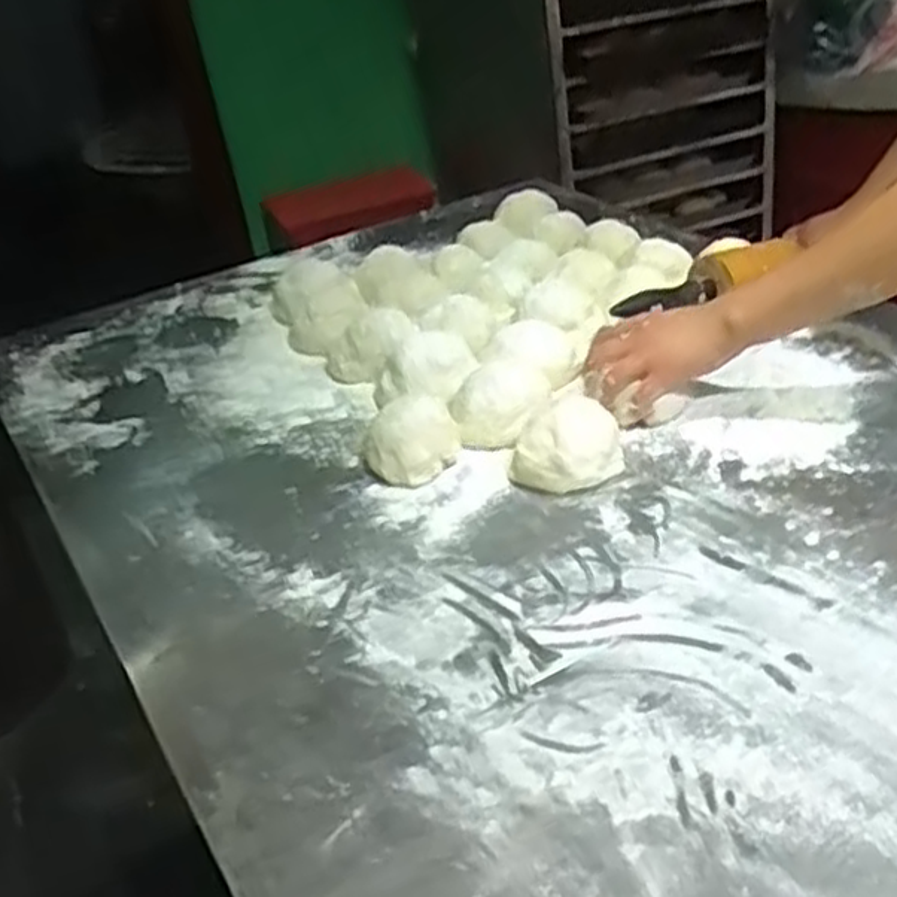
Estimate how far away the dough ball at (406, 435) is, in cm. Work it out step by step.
Endpoints: (362, 442), (461, 442)
Actual size ≈ 8.4 cm
Size in the image = 461 - 362 = 99 px
Focal length ≈ 1020 px
Depth = focal length · actual size / size in the image = 1020 · 8.4 / 99 = 86.5 cm
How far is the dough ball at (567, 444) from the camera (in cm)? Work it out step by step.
Endpoints: (509, 465), (625, 465)
Actual size ≈ 9.6 cm
Size in the image = 625 - 509 = 116 px
Depth = focal length · actual size / size in the image = 1020 · 9.6 / 116 = 84.4 cm
